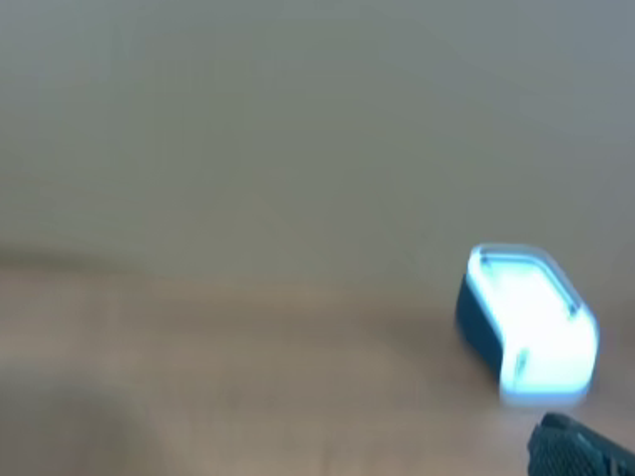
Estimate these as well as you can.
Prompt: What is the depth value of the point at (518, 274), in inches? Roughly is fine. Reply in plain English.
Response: The point at (518, 274) has a depth from the camera of 21 in.

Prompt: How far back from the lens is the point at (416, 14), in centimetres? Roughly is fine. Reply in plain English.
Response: The estimated depth of the point at (416, 14) from the camera is 57 cm.

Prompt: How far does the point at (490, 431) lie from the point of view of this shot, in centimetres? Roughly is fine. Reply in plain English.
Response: In this image, the depth of the point at (490, 431) is roughly 44 cm.

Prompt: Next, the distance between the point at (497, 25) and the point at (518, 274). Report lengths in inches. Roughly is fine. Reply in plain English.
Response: The direct distance between the point at (497, 25) and the point at (518, 274) works out to 10 in.

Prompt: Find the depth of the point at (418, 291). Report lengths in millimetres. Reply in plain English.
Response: From where the picture was taken, the point at (418, 291) is about 677 mm away.

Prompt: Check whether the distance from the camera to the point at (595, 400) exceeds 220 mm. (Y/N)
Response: Y

